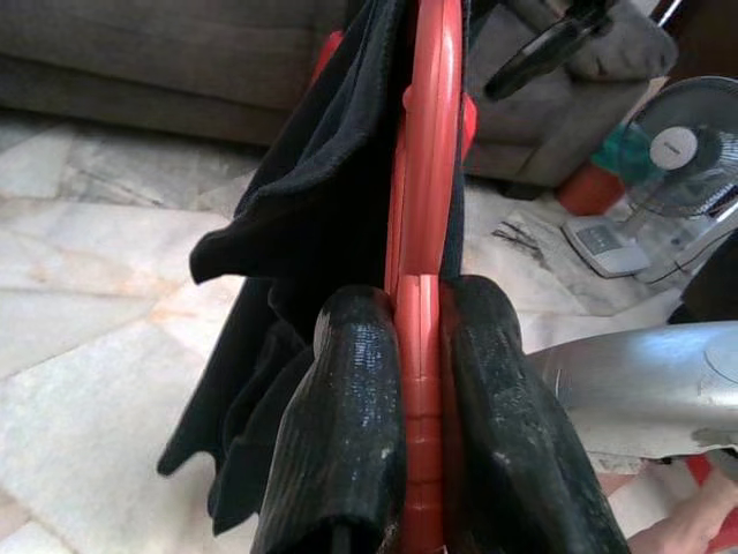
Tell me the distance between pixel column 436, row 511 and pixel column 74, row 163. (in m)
1.221 meters.
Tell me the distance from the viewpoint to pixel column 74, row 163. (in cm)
103.5 centimeters.
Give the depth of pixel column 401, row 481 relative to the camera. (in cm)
5.7 centimeters.
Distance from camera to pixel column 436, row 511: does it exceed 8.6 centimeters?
Nope.
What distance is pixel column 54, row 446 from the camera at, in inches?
27.3 inches.
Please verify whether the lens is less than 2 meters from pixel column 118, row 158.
Yep.
